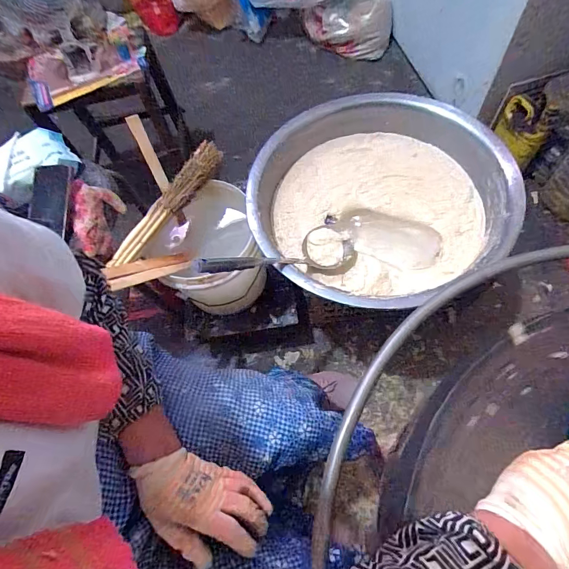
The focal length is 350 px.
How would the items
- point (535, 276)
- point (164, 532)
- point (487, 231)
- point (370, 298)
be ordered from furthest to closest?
point (535, 276), point (487, 231), point (370, 298), point (164, 532)

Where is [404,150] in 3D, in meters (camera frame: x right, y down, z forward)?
(0.294, -0.329, 0.866)

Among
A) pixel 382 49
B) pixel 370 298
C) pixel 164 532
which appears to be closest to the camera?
pixel 164 532

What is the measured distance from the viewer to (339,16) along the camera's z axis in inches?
56.48

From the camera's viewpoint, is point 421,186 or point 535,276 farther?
point 535,276

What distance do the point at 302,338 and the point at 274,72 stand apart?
4.276ft

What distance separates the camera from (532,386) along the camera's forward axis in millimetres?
394

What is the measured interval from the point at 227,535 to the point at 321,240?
1.757ft

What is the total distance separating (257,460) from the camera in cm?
46.0

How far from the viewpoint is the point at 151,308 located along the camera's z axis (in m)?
0.865

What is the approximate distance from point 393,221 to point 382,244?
5.6 centimetres

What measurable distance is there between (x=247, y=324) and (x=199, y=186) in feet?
1.179

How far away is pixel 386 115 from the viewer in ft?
2.863

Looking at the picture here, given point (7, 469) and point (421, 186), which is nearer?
point (7, 469)

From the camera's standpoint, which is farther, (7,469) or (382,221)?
(382,221)

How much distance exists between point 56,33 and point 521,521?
1318 mm

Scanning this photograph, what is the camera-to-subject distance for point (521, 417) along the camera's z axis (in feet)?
1.253

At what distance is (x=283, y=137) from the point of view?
2.697 ft

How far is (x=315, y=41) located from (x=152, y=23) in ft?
2.960

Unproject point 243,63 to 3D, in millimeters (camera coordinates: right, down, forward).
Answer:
(-193, -1026, 1644)

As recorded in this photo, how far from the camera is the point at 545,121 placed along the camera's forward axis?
987mm

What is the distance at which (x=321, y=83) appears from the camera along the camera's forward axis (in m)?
1.564

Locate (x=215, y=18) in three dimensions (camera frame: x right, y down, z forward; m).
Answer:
(-0.321, -1.246, 1.656)
